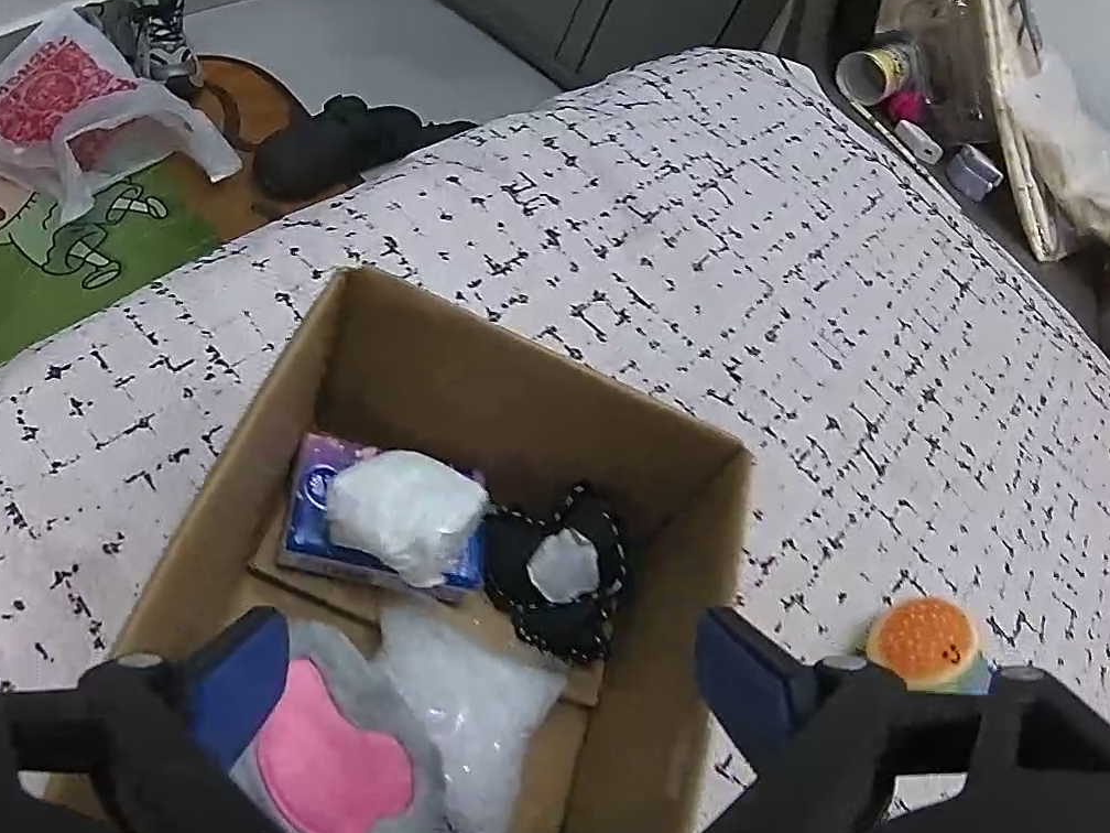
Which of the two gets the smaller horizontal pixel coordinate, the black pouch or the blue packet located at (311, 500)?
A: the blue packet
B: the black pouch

A: the blue packet

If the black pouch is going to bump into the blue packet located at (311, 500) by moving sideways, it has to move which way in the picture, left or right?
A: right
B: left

B: left

